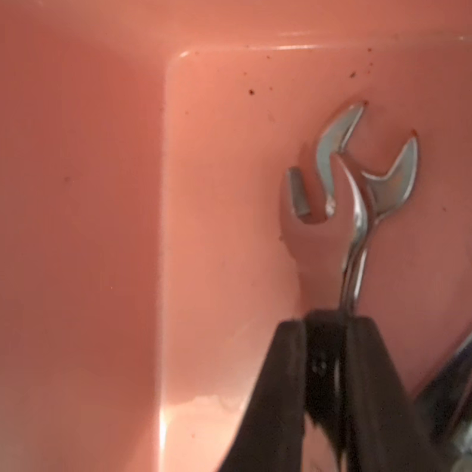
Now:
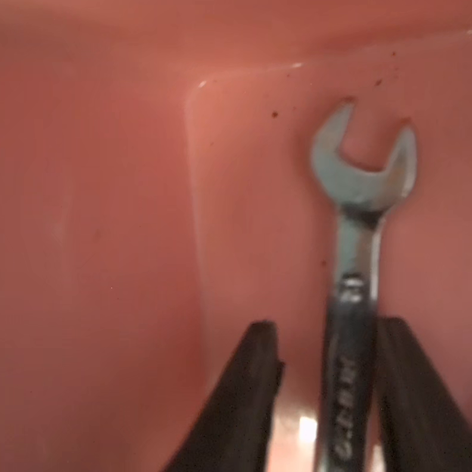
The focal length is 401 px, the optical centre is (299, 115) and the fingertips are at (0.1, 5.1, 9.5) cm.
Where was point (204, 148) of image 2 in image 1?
[178, 116]
